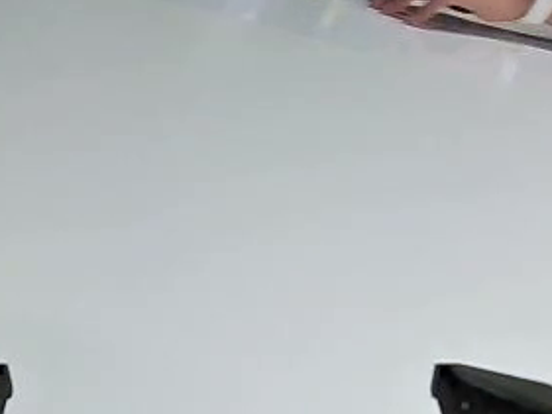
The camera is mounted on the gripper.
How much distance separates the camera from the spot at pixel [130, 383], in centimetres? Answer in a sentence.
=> From the viewpoint of this photo, the spot at pixel [130, 383] is 19.3 cm away.
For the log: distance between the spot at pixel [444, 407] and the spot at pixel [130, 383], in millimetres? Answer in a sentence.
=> Measured in 3D, the distance from the spot at pixel [444, 407] to the spot at pixel [130, 383] is 126 mm.
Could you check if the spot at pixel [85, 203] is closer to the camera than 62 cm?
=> Yes.
